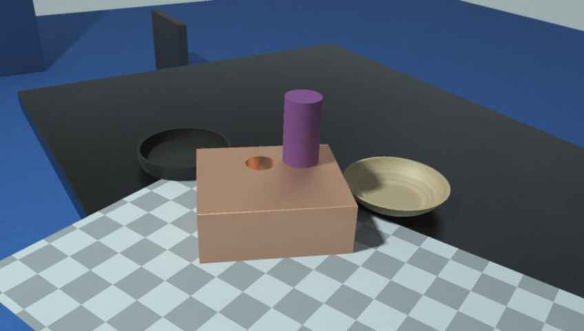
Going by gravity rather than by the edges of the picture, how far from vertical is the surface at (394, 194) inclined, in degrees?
90°
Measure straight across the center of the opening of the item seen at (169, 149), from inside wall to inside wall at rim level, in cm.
10.4 cm
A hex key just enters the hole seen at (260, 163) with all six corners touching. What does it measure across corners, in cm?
3.0 cm
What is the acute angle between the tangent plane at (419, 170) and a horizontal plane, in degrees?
54°
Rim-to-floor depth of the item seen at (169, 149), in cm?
1.4 cm
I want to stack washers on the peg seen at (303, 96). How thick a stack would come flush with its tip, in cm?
6.9 cm
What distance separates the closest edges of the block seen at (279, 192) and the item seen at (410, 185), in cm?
1.1 cm
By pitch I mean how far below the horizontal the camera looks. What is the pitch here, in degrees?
28°
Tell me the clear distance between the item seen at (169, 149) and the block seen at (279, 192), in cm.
2.2 cm
